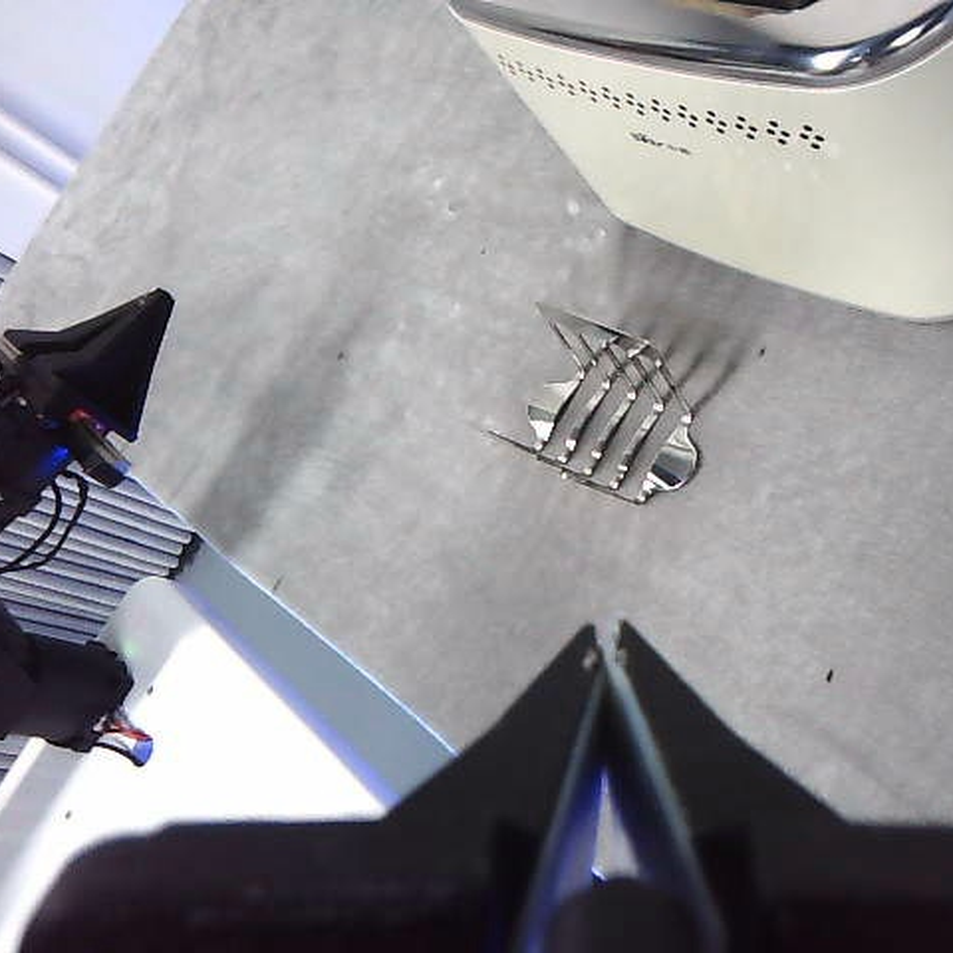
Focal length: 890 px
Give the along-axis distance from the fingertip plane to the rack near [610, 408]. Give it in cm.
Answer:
roughly 36.0 cm
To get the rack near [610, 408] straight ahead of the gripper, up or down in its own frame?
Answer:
down
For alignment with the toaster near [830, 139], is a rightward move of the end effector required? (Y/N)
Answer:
Y
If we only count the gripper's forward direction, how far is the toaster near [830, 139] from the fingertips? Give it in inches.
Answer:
roughly 8.6 in
